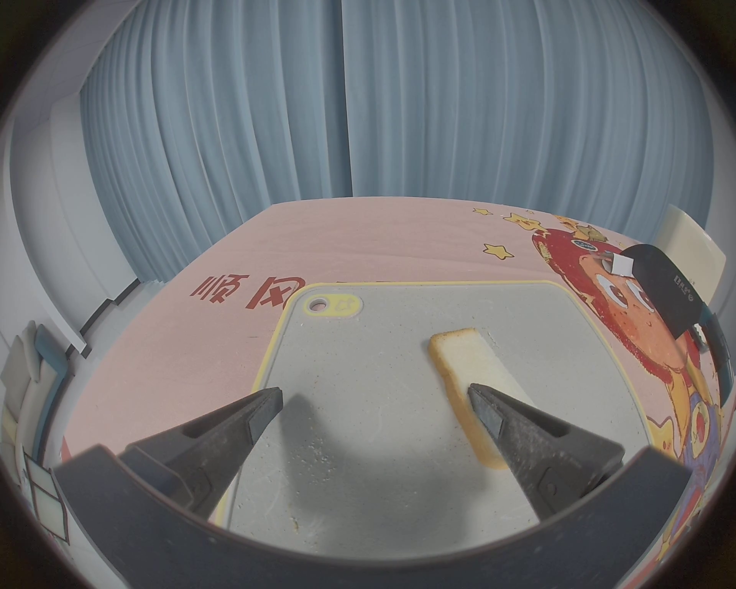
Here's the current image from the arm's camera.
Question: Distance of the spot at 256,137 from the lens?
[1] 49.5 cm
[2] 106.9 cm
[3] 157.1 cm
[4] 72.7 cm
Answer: [4]

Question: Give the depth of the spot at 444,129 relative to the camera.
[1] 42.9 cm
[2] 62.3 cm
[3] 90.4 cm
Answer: [2]

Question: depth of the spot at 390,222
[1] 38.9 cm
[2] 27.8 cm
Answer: [2]

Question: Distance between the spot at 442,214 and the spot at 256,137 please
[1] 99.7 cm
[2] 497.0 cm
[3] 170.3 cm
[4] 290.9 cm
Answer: [1]

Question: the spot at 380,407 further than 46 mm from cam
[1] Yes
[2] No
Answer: [1]

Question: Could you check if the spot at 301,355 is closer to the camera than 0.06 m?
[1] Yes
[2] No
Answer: [2]

